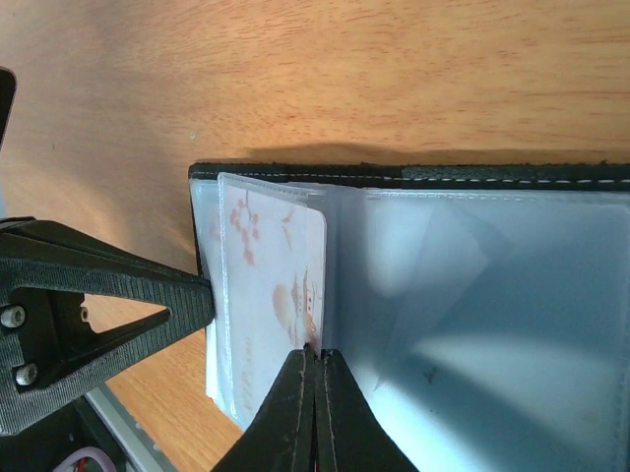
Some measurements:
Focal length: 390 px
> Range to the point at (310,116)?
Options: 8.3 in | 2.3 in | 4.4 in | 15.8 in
4.4 in
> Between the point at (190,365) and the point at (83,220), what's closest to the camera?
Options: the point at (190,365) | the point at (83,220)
the point at (190,365)
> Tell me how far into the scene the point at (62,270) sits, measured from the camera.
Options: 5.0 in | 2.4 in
5.0 in
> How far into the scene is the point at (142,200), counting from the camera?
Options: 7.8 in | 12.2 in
7.8 in
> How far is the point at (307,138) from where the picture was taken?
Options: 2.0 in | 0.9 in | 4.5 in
4.5 in
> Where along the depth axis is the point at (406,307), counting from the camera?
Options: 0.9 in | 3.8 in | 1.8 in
3.8 in
